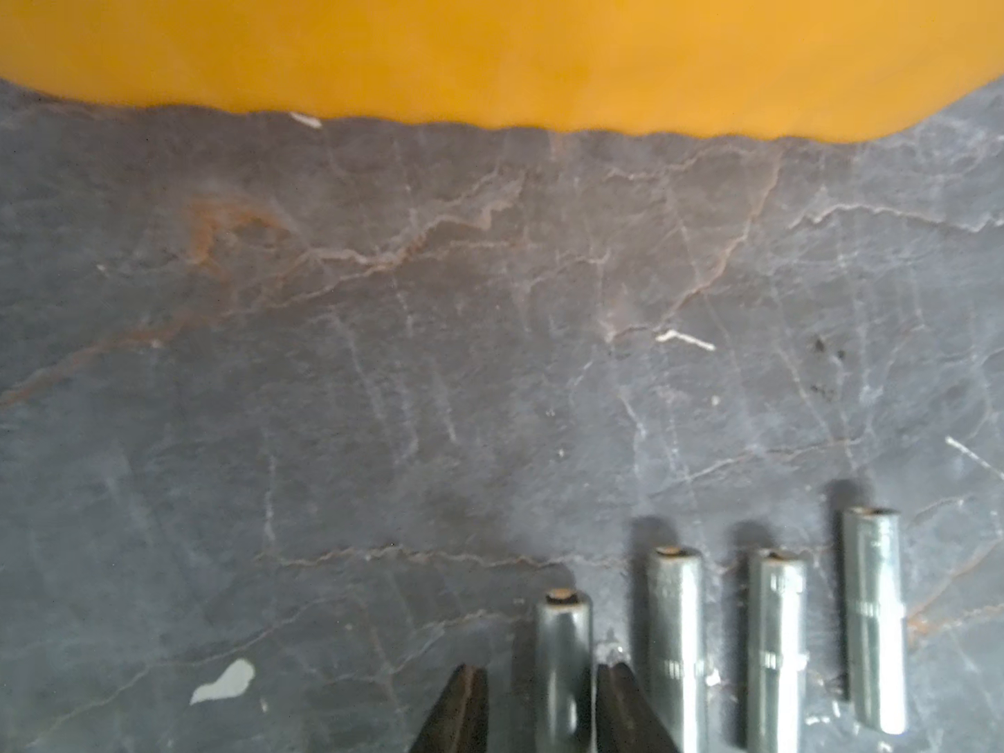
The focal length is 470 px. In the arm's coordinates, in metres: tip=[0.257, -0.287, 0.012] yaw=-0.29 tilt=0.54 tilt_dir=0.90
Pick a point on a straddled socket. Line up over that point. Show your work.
Straddled socket: at (562, 648)
Spot straight below the gripper: (539, 682)
Error right in the image ≈ 0.003 m
Error up in the image ≈ 0.007 m
Image right, in the arm's axes = (cos(yaw), sin(yaw)) = (cos(-0.29), sin(-0.29)) = (0.958, -0.286)
Image up, in the arm's axes = (-sin(yaw), cos(yaw)) = (0.286, 0.958)
Move = error right × image right + error up × image up = 0.003 × (0.958, -0.286) + 0.007 × (0.286, 0.958) = (0.005, 0.006) m
New position = tip + move = (0.257, -0.287) + (0.005, 0.006) = (0.262, -0.281) m
Length of the move = √(0.005² + 0.006²) = 0.008 m
Lined up before the move (within 0.02 m)? 0.008 < 0.02, so yes
